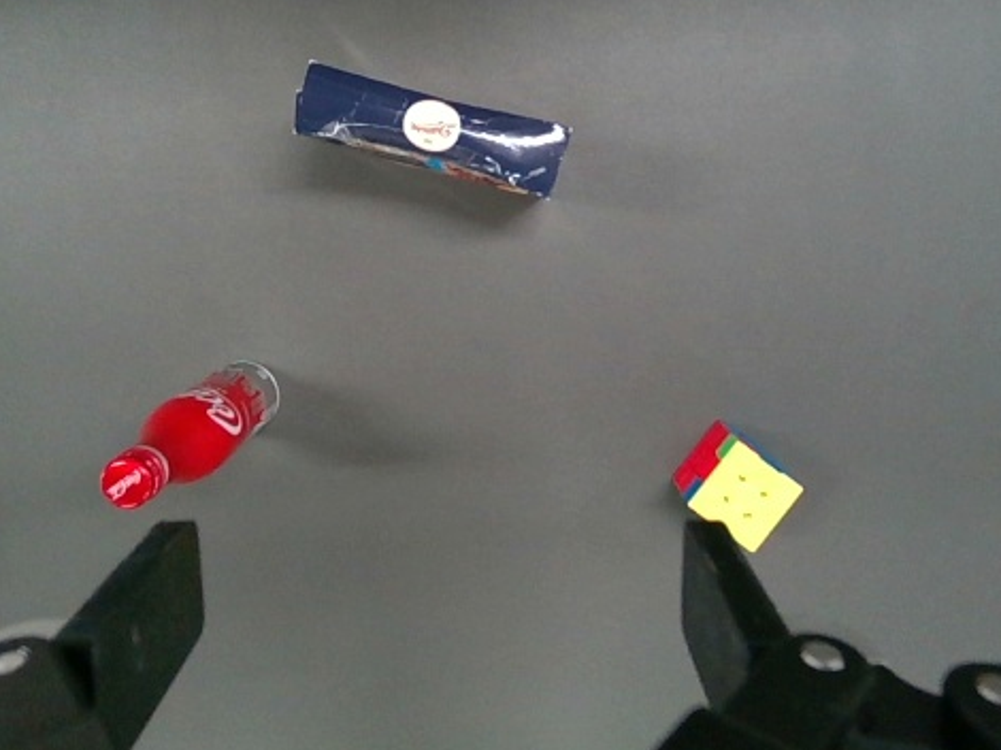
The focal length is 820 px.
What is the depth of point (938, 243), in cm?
58.7
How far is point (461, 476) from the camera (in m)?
0.61
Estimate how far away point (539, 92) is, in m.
0.58
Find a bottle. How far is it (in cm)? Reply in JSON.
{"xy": [192, 433], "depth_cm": 47.7}
